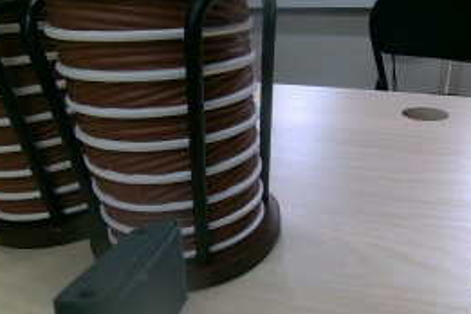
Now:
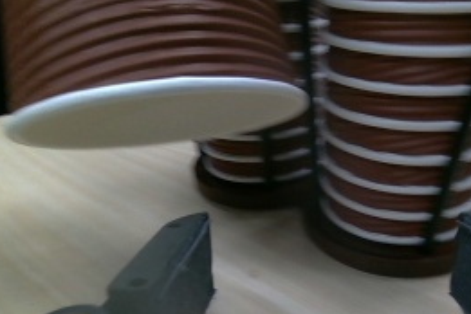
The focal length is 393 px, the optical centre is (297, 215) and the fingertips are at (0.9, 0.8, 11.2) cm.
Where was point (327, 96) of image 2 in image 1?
[78, 125]
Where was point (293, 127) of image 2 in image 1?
[64, 159]
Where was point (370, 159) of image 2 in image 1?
[125, 182]
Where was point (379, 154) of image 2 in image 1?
[131, 176]
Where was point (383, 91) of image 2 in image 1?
[112, 116]
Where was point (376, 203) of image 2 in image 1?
[144, 223]
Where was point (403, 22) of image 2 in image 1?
[111, 50]
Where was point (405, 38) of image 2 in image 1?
[119, 65]
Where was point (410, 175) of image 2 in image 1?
[165, 193]
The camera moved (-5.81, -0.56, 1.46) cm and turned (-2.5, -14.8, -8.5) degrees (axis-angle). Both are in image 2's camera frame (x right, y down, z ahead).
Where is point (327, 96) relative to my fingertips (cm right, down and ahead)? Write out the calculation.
Match in image 1: (78, 125)
Lens distortion: small
Corrected for the turn = (78, 125) rotated by (2.5, 14.8, 8.5) degrees = (210, 94)
Shift in x = 210 - 327 = -117 px
Pixels from centre = 210 - 297 = -87 px
Depth = (focal length * move right - pixels from centre * move ahead) / shift = (393 * (-5.81) - (-87) * 1.46) / (-117) = (-2283.33 - (-127.02)) / (-117) = -2156.31 / (-117) = 18.4 cm
Right of the camera = (x - centre x) * depth / focal length = (327 - 297) * 18.4 / 393 = 1.4 cm
Down from the camera = (y - centre y) * depth / focal length = (96 - 215) * 18.4 / 393 = -5.6 cm
Offset = (right, down, depth) - fingertips = (1.4, -5.6, 18.4) - (0.9, 0.8, 11.2) = (0.5, -6.4, 7.2) cm
Between the fingers? no
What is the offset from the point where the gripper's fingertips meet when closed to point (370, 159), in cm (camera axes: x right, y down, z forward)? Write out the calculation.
Match in image 1: (125, 182)
Lens distortion: small
Corrected for the turn = (125, 182) rotated by (2.5, 14.8, 8.5) degrees = (242, 151)
Shift in x = 242 - 370 = -128 px
Pixels from centre = 242 - 297 = -55 px
Depth = (focal length * move right - pixels from centre * move ahead) / shift = (393 * (-5.81) - (-55) * 1.46) / (-128) = (-2283.33 - (-80.3)) / (-128) = -2203.03 / (-128) = 17.2 cm
Right of the camera = (x - centre x) * depth / focal length = (370 - 297) * 17.2 / 393 = 3.2 cm
Down from the camera = (y - centre y) * depth / focal length = (159 - 215) * 17.2 / 393 = -2.5 cm
Offset = (right, down, depth) - fingertips = (3.2, -2.5, 17.2) - (0.9, 0.8, 11.2) = (2.3, -3.3, 6.0) cm
Between the fingers? no
